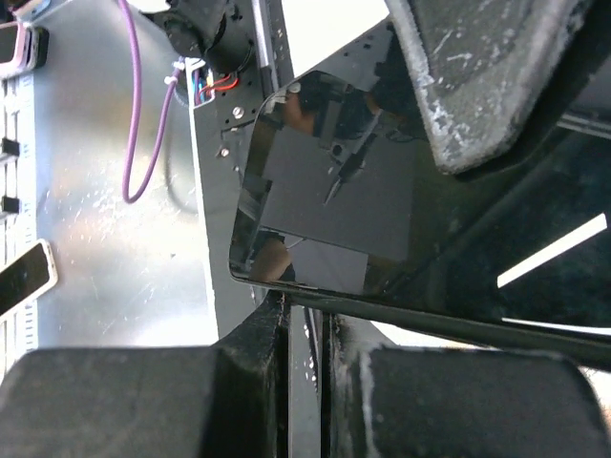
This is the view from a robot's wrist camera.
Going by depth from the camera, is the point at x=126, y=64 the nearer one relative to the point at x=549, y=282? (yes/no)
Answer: No
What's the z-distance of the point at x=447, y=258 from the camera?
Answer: 8.3 cm
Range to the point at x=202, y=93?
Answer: 51.8 cm
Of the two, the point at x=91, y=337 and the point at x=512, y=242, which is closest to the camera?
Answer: The point at x=512, y=242
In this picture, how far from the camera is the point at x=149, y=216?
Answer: 52.7 cm
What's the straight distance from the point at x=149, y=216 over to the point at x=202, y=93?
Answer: 18.8 cm
